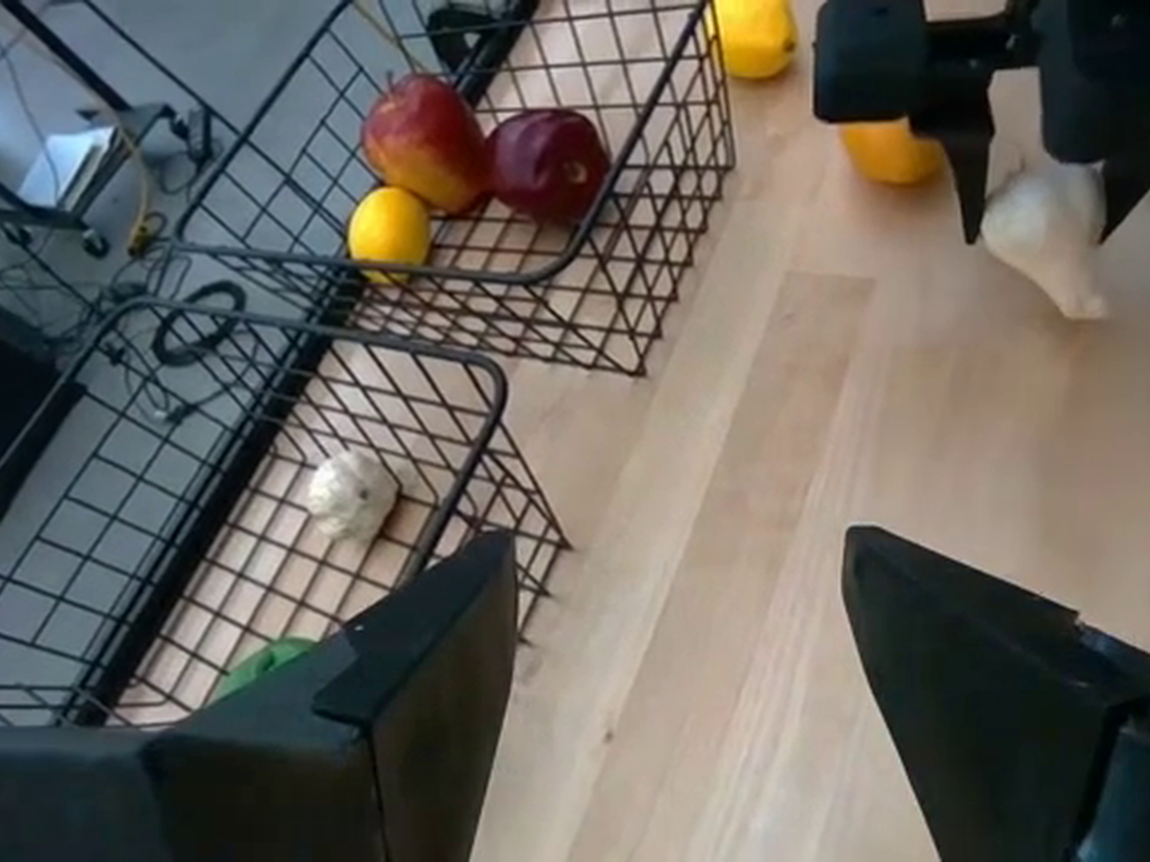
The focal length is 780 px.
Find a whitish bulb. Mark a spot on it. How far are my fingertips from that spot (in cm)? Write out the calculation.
Where the fingertips would meet: pixel (677, 575), depth ≈ 11.0 cm
Whitish bulb: pixel (1043, 219), depth ≈ 31.0 cm
Ahead = object depth - fingertip depth = 31.0 - 11.0 = 20.0 cm
Right of the fingertips ≈ 16.6 cm
Down from the fingertips ≈ -10.8 cm
Straight-line distance = √(ahead² + right² + down²) = √(20.0² + 16.6² + (-10.8)²) = 28.1 cm
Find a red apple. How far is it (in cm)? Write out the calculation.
Position in the image: (425, 144)
Edges: (392, 185), (470, 107)
Apparent size = √((470 - 392)² + (185 - 107)²) = 110 px
Actual size ≈ 7.3 cm
Depth = focal length × actual size / apparent size = 780 × 7.3 / 110 = 51.8 cm
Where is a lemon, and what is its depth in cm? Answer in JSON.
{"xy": [389, 223], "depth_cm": 50.4}
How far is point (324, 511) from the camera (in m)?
0.41
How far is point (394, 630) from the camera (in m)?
0.07
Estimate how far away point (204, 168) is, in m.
2.55
